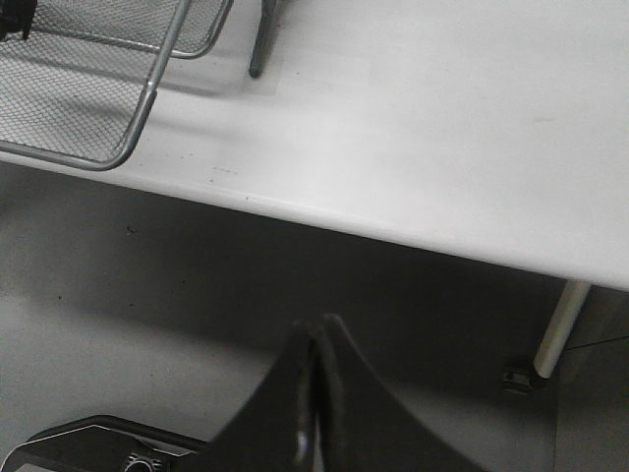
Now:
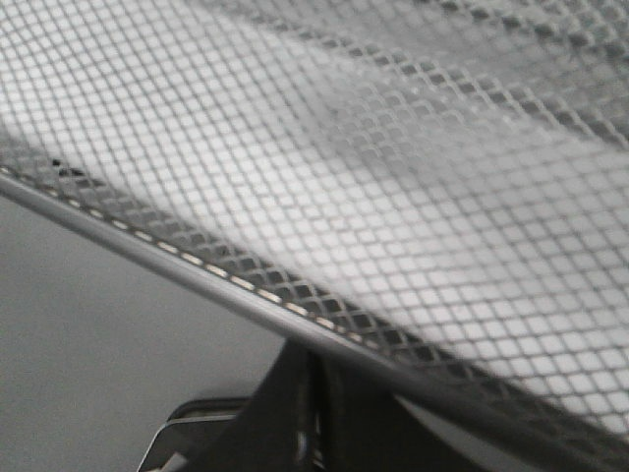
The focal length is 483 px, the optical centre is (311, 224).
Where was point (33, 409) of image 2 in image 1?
out of view
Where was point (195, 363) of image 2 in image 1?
[41, 402]
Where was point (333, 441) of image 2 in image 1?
on the gripper
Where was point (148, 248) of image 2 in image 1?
out of view
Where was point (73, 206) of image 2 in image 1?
out of view
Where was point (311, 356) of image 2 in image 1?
on the gripper
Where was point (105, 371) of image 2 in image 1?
out of view
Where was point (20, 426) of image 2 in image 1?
out of view
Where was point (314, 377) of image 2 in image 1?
on the gripper
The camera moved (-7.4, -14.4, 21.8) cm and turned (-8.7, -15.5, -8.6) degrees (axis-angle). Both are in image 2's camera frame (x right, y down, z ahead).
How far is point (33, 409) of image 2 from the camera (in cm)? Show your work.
In image 1: out of view, so can't triangulate
Depth ~ 103.1 cm
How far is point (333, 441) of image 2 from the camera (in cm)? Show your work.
In image 1: it moves with the camera, so can't triangulate
Depth ~ 7.2 cm
